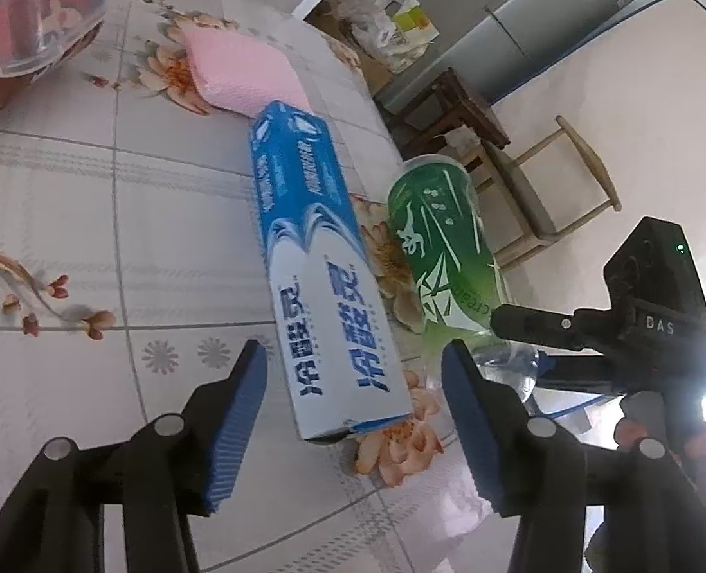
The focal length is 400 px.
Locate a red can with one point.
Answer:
(9, 35)

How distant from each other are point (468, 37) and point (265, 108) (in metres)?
1.706

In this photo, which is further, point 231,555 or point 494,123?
point 494,123

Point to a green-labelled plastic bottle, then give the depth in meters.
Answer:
(443,241), 0.230 meters

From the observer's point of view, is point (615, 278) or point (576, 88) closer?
point (615, 278)

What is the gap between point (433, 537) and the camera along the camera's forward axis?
0.638 feet

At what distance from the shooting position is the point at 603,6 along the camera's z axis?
1.338 m

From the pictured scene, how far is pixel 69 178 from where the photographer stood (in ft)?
0.472

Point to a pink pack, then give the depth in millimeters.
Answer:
(247, 74), 229 millimeters

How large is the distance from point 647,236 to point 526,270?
4.989 ft

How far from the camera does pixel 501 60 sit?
64.28 inches

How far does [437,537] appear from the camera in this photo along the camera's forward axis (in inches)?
7.72

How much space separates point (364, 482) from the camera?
0.184m

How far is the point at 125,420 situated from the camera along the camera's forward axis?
4.80 inches

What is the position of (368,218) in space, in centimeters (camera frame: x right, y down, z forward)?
(1.2, -5.3, 30.5)

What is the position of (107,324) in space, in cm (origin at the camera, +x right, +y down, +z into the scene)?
(-9.6, 1.7, 13.4)

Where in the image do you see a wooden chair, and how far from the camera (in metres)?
(562,189), 1.491 metres

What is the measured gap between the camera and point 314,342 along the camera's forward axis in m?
0.166

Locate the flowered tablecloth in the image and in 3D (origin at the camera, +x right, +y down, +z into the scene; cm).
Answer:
[28, 221], at (-13.5, -2.3, 12.2)

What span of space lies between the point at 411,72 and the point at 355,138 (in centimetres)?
159.2

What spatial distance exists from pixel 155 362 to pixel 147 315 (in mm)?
20

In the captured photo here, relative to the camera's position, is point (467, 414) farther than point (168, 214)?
No
